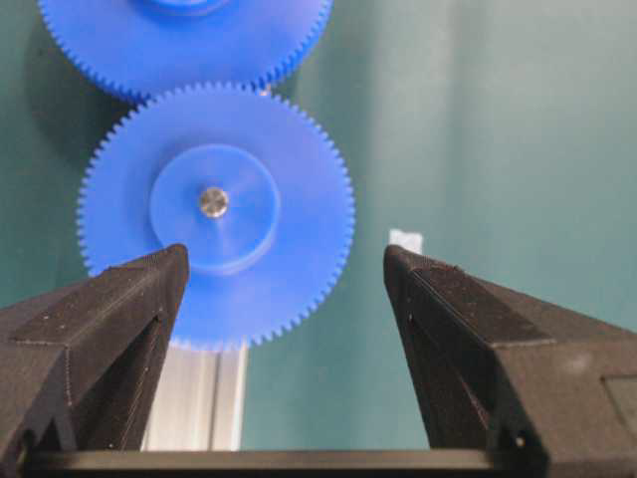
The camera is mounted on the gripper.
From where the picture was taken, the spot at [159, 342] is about 141mm away.
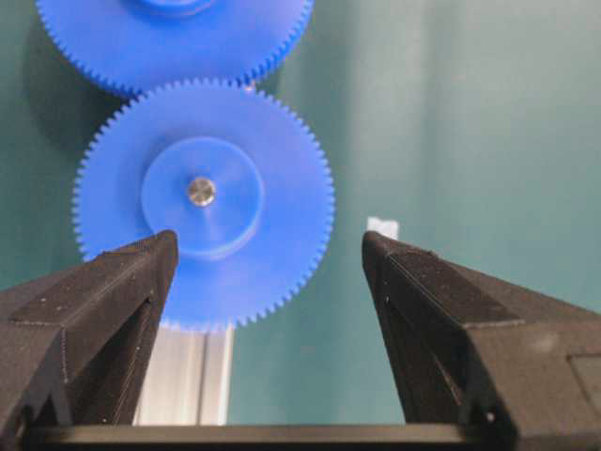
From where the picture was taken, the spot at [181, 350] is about 317mm away.
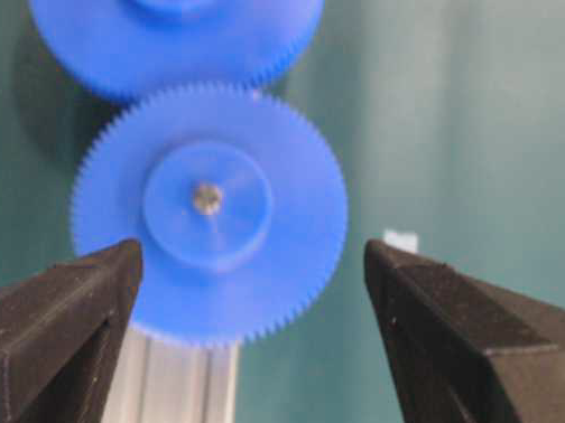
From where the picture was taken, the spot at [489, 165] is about 397mm away.
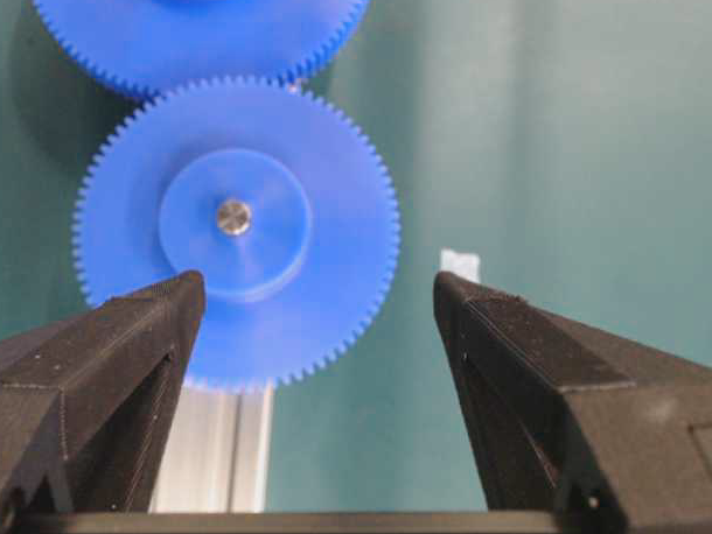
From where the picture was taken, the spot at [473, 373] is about 144mm away.
